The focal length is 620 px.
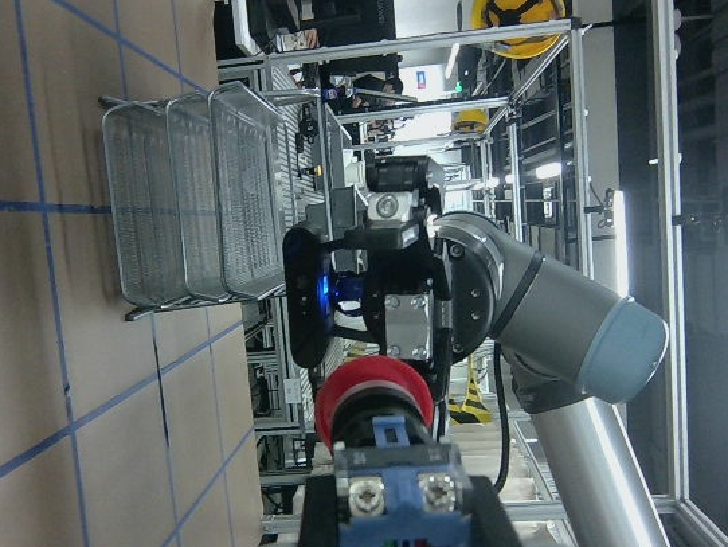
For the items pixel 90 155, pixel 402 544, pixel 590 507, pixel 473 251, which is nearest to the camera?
pixel 402 544

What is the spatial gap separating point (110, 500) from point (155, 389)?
189 mm

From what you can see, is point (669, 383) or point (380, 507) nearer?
point (380, 507)

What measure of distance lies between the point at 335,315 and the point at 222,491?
2.981ft

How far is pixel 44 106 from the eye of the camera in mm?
672

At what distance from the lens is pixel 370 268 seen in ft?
0.949

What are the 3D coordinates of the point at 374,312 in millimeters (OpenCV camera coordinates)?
(5, 19, 310)

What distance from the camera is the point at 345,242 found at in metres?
0.265

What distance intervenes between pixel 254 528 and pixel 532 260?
1.131 m

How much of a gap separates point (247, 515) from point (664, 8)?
1316 millimetres

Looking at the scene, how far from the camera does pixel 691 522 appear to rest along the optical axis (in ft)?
3.965

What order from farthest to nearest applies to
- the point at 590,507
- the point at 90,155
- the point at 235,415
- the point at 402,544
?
1. the point at 235,415
2. the point at 90,155
3. the point at 590,507
4. the point at 402,544

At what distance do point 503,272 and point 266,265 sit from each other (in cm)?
52.2

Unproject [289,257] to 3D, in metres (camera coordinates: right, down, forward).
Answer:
(-0.043, -0.009, 0.361)

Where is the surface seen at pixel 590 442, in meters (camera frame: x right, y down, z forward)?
(0.191, 0.143, 0.528)

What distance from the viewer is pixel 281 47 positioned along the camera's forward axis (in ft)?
7.036

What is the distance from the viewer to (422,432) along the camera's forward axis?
0.512 ft

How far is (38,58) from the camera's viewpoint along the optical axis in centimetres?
66.8

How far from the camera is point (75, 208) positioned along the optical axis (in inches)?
28.26

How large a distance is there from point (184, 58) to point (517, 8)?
1.123 m

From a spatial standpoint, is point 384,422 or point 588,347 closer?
point 384,422

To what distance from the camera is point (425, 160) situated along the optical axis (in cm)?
25.4

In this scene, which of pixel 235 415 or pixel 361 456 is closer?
pixel 361 456
